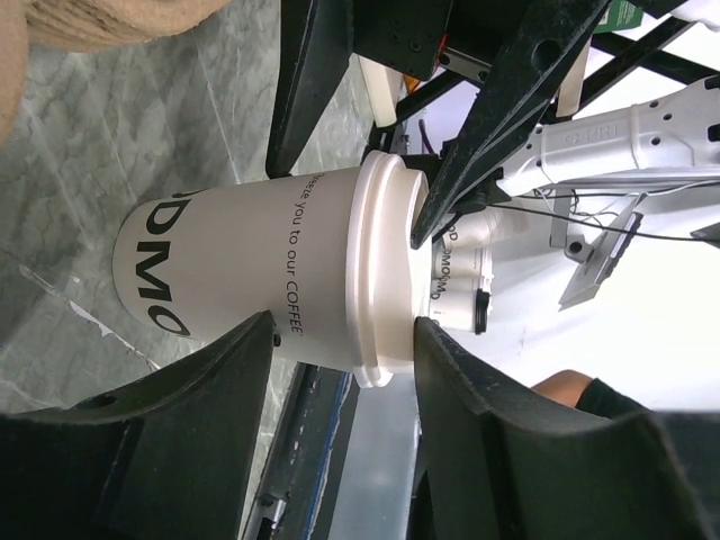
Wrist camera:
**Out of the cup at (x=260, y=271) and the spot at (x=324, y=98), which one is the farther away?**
the spot at (x=324, y=98)

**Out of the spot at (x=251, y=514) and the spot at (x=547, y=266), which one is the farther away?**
the spot at (x=547, y=266)

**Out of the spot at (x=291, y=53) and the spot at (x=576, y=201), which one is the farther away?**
the spot at (x=576, y=201)

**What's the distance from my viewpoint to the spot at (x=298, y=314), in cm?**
14.5 cm

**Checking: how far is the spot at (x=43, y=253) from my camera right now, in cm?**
15.3 cm

